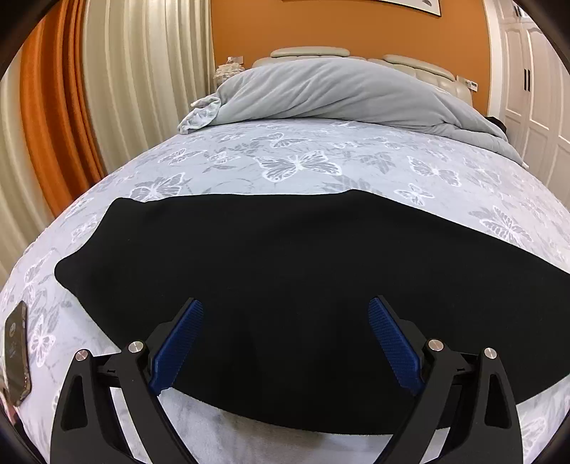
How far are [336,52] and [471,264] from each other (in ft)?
6.08

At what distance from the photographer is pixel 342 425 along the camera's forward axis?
0.09 meters

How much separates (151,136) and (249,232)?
1.58 m

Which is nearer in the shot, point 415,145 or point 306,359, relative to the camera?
point 306,359

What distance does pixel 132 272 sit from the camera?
7.06 inches

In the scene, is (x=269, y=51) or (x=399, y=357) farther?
(x=269, y=51)

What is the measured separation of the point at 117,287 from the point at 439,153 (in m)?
0.74

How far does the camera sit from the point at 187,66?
1.33 m

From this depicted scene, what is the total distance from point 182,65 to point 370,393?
2121 millimetres

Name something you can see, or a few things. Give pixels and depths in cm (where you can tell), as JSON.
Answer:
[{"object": "phone", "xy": [16, 353]}, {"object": "pale grey butterfly-print cover", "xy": [302, 164], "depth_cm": 38.7}, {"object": "grey duvet", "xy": [338, 96], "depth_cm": 67.7}]

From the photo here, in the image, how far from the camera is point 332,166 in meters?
0.38

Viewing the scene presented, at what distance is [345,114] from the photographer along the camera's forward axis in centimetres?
73.4

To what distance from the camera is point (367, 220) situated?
218mm

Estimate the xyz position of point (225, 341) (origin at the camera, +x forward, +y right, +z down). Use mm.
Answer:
(137, -42, 70)

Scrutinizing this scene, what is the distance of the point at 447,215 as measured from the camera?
25.2 cm

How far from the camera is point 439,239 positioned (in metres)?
0.19

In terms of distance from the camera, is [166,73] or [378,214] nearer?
[378,214]

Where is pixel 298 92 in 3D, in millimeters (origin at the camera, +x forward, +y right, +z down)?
(688, 43, -542)
